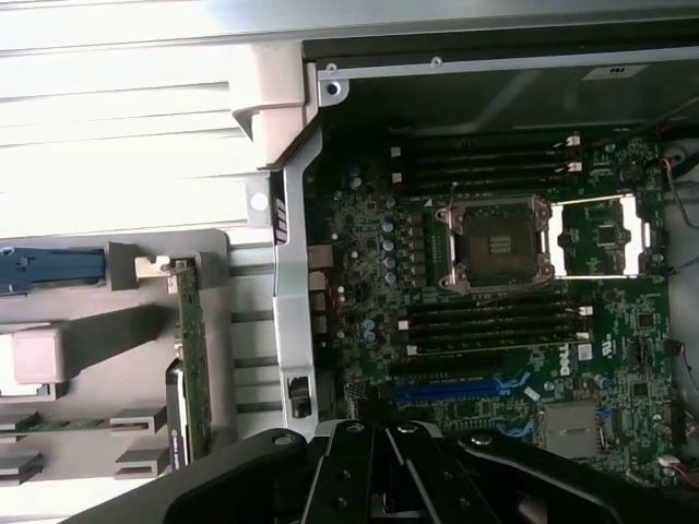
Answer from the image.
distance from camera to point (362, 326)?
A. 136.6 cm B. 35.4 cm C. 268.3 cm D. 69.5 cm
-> B. 35.4 cm
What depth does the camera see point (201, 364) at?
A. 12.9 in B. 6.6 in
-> A. 12.9 in
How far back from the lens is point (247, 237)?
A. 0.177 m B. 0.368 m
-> B. 0.368 m
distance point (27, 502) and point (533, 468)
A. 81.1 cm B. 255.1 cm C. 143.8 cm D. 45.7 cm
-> D. 45.7 cm
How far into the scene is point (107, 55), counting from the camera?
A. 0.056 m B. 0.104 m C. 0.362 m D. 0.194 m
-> C. 0.362 m
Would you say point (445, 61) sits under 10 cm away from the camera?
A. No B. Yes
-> A. No
